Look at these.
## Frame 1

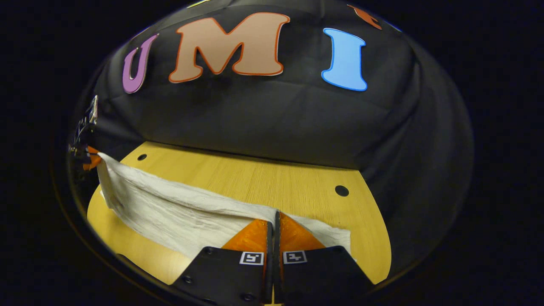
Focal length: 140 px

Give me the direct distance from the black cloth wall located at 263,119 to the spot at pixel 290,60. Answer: roughly 230 mm
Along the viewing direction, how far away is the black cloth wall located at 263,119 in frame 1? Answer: 407 mm, roughly.
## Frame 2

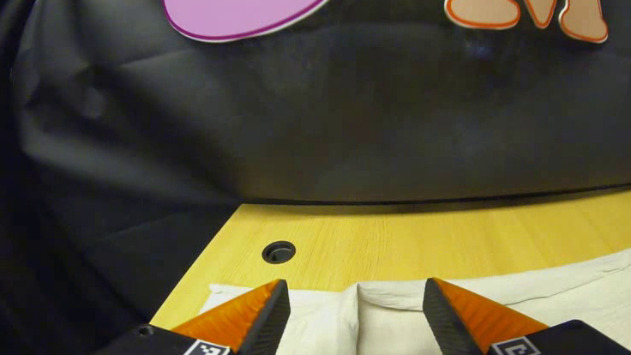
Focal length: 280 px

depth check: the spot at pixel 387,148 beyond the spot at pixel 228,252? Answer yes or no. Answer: no
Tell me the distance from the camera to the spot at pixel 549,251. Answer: 277 mm from the camera.
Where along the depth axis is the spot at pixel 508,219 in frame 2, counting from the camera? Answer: Somewhere near 367 mm.
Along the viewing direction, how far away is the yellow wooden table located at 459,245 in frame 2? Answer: Approximately 350 mm.
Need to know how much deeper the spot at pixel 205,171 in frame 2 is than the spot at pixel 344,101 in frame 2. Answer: The spot at pixel 205,171 in frame 2 sits 131 mm further back.
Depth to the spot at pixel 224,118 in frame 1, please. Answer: I'd estimate 407 mm.
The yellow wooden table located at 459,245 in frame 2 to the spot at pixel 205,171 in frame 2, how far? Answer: 440 mm
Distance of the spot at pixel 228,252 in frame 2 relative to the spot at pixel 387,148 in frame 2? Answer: Close to 320 mm.
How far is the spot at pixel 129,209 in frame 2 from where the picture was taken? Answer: About 470 mm from the camera.
